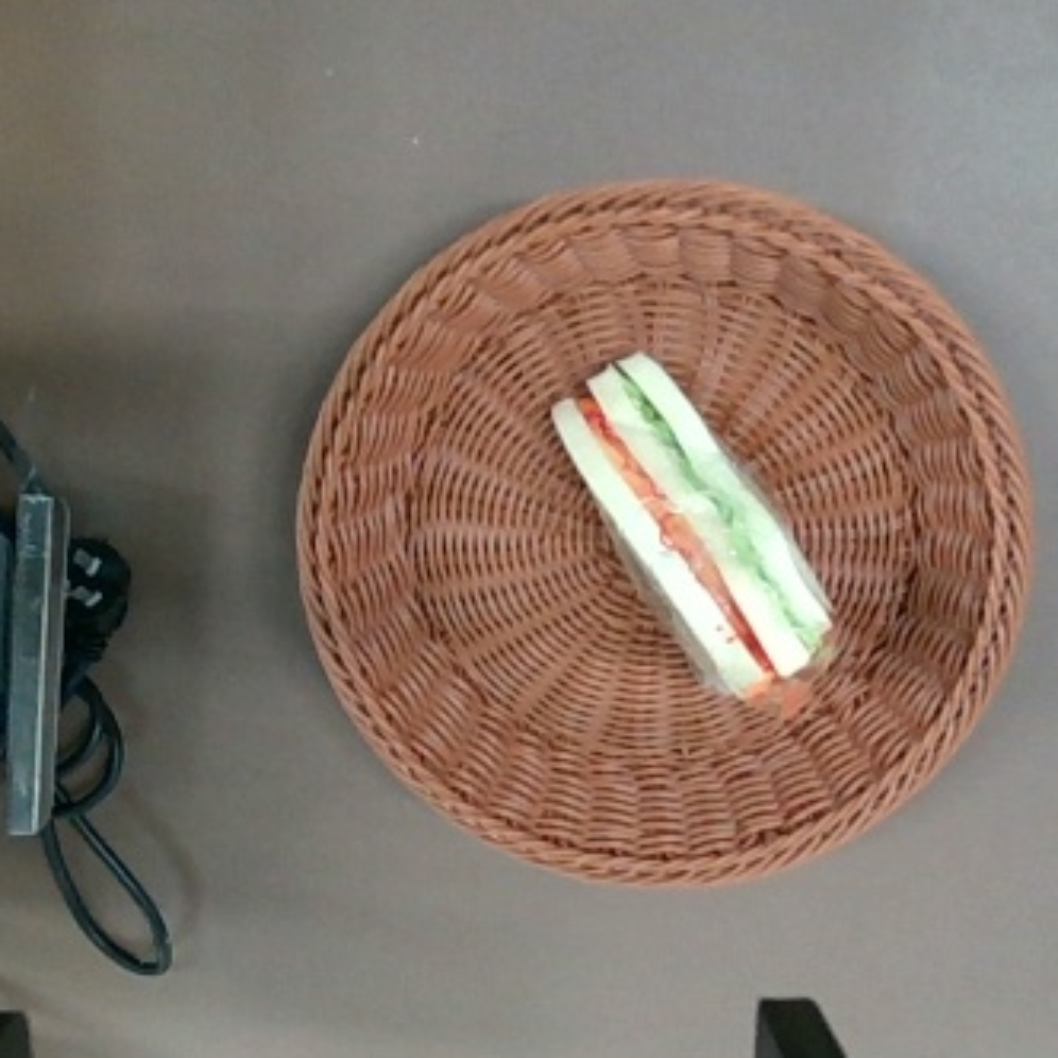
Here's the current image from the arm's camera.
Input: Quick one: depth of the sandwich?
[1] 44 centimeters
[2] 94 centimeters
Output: [1]
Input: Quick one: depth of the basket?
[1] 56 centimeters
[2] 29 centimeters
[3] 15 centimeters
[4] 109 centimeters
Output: [1]
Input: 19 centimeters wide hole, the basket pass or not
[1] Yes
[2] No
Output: [2]
